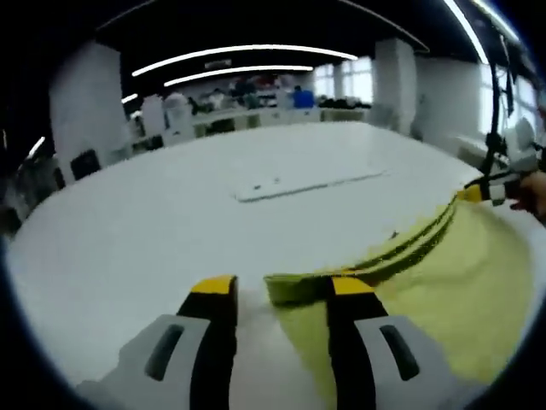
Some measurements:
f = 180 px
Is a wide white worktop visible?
yes
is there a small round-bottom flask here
no
